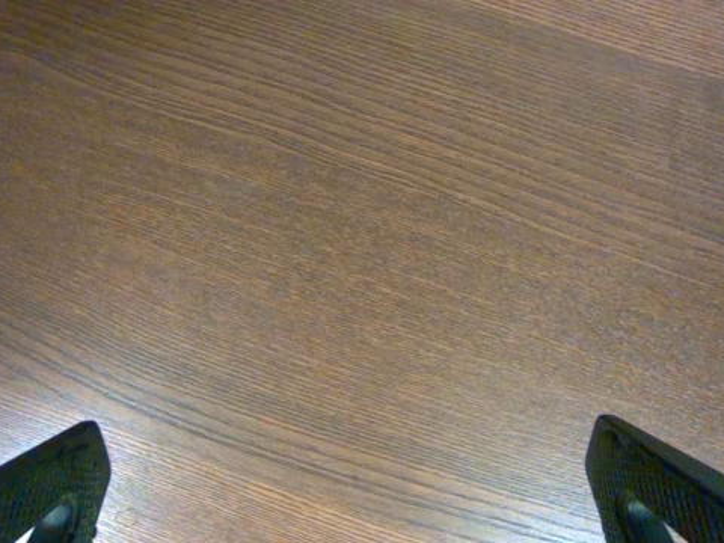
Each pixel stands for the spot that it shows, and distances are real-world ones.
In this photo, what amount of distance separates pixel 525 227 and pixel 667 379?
0.108m

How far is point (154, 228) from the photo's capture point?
0.270 metres

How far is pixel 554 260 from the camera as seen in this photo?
0.854ft

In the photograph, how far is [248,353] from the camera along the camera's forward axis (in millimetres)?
267

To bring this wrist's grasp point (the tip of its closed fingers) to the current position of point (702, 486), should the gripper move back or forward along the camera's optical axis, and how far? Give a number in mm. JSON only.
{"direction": "back", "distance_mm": 25}

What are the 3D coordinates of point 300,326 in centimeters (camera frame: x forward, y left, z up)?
(26.6, 3.3, -3.0)

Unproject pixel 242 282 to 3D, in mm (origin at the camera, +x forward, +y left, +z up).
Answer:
(268, 66, -6)

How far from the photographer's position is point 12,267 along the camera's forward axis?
0.274 metres

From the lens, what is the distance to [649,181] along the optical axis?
259 mm

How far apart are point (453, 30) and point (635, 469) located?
246mm

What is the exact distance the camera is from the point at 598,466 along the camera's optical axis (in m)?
0.092

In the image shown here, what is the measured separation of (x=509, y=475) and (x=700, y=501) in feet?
0.684

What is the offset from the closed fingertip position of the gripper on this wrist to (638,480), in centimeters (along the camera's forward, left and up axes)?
(-1.6, -4.8, 0.0)

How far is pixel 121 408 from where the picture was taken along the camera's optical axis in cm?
27.0

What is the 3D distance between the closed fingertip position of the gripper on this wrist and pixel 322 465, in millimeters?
184

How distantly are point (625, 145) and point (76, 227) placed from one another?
11.97 inches

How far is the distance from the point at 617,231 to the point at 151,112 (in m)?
0.262

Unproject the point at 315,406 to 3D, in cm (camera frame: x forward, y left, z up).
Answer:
(26.5, 2.5, -7.3)

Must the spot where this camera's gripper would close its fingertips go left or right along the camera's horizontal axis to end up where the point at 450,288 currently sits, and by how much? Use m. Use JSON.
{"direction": "right", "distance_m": 0.050}

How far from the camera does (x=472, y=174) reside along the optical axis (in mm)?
263

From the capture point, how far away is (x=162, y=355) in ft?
0.882
